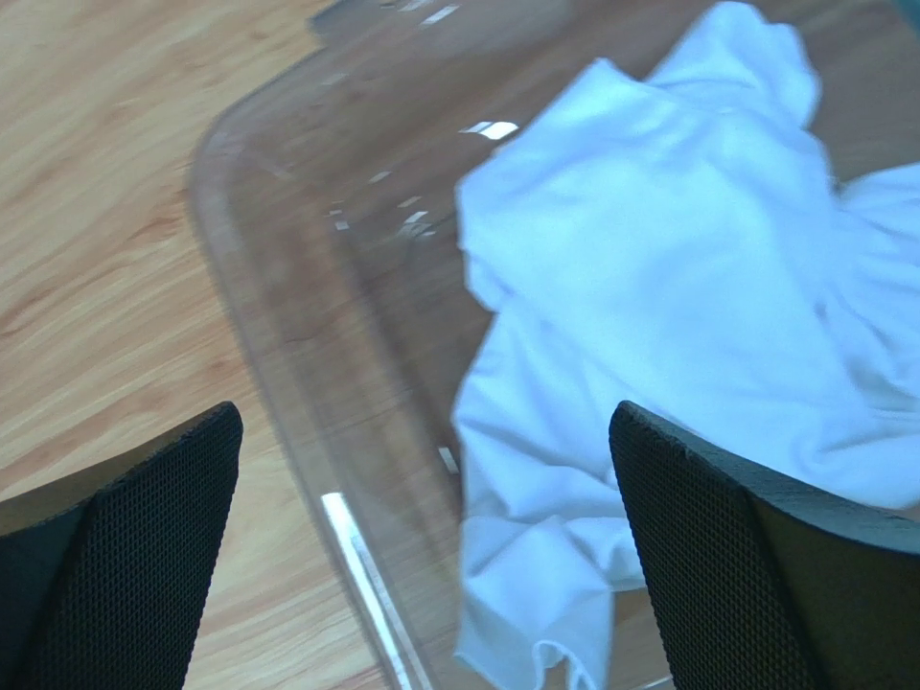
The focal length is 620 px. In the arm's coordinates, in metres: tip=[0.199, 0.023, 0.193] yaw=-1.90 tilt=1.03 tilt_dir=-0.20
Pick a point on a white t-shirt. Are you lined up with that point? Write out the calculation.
White t-shirt: at (689, 287)
Spot straight below the gripper: (503, 422)
Gap right in the picture ~ 0.087 m
Gap up in the picture ~ 0.059 m
Picture right, in the arm's axes = (cos(yaw), sin(yaw)) = (cos(-1.90), sin(-1.90)) = (-0.323, -0.946)
Picture up, in the arm's axes = (-sin(yaw), cos(yaw)) = (0.946, -0.323)
Move = gap right * picture right + gap up * picture up = 0.087 * (-0.323, -0.946) + 0.059 * (0.946, -0.323) = (0.028, -0.101) m
Target = tip + move = (0.199, 0.023) + (0.028, -0.101) = (0.227, -0.078) m
Distance to move = sqrt(0.028**2 + (-0.101)**2) = 0.105 m
Lined up (within 0.02 m)? 0.105 >= 0.02, so no
